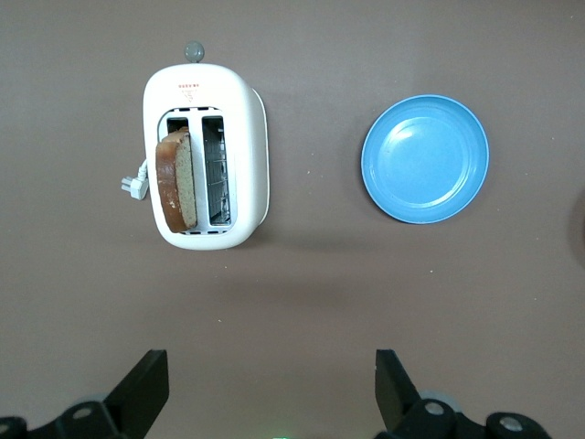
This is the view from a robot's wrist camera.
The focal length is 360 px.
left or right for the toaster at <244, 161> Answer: left
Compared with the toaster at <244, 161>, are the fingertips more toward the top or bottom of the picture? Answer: bottom
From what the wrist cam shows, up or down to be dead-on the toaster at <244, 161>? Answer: up
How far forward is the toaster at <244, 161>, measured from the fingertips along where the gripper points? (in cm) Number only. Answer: 26.6
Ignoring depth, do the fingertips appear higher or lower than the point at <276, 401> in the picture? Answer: higher
